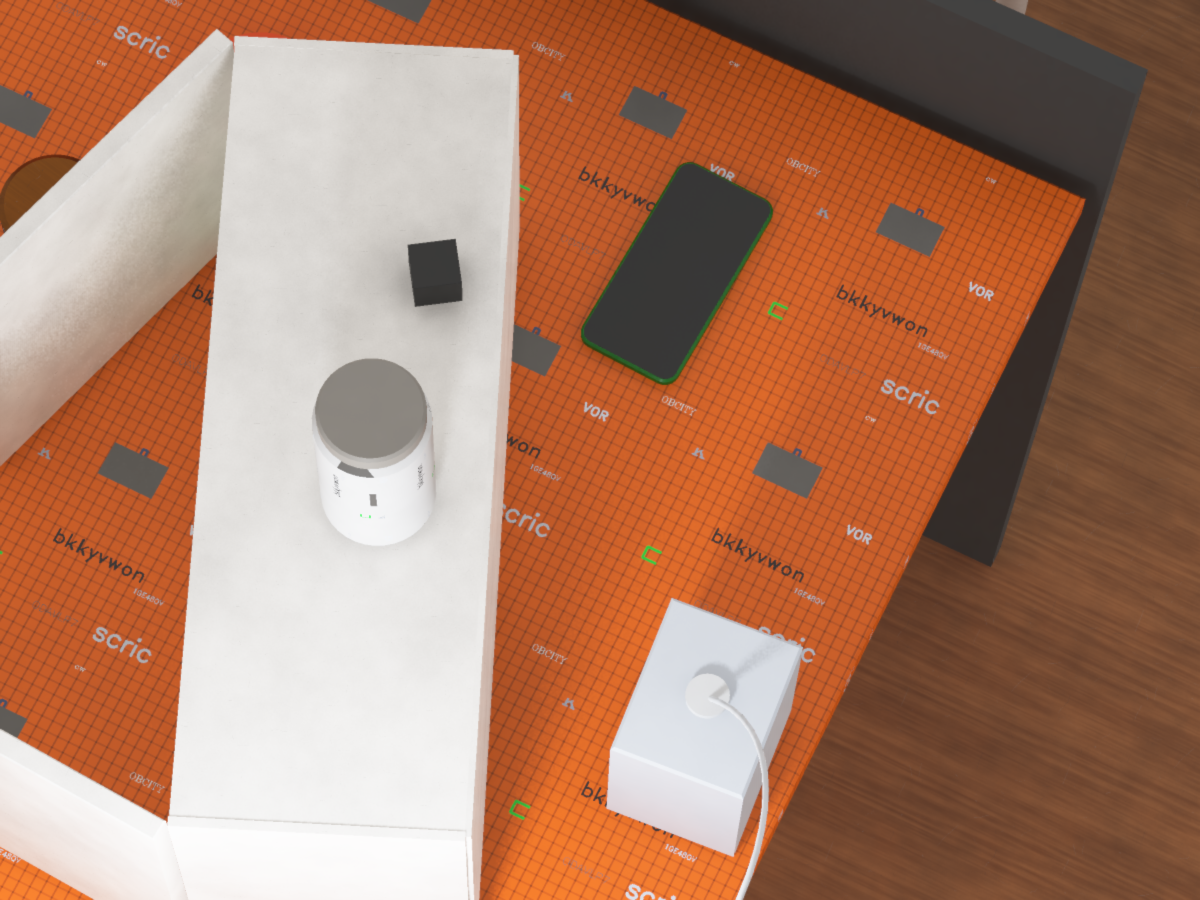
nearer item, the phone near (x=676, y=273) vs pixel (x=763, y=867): The phone near (x=676, y=273).
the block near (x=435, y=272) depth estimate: 2.74 m.
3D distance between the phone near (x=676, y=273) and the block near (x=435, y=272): 0.36 m.
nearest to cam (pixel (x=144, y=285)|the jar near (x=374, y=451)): The jar near (x=374, y=451).
